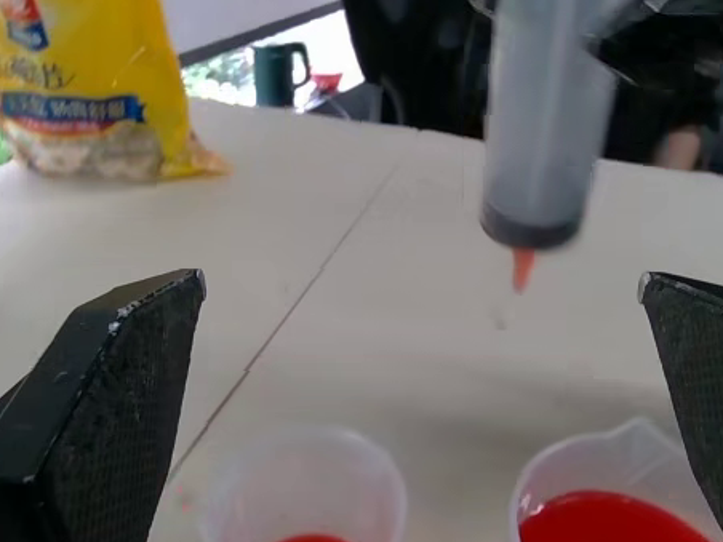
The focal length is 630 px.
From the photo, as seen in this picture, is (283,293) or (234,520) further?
(283,293)

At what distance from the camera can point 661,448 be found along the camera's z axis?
23.6 centimetres

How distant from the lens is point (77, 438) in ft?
0.209

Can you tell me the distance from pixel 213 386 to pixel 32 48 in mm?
343

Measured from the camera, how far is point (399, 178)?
0.651 meters

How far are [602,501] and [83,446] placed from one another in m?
0.233

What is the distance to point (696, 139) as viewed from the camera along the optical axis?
1060 millimetres

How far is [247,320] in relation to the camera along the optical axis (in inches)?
17.78

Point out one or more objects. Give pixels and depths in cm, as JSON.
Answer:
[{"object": "syringe", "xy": [554, 51], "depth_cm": 17.5}]

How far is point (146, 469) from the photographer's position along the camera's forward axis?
7.9cm

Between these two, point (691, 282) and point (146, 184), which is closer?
point (691, 282)

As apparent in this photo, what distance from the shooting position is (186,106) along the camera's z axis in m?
0.609

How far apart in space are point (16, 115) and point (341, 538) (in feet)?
1.631

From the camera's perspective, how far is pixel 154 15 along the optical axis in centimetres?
54.4

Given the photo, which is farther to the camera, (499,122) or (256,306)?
(256,306)

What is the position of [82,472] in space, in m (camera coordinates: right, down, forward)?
(-0.028, 0.020, 0.064)

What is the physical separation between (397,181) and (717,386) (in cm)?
57.2

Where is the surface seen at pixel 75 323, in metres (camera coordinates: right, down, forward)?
(-0.034, 0.006, 0.076)
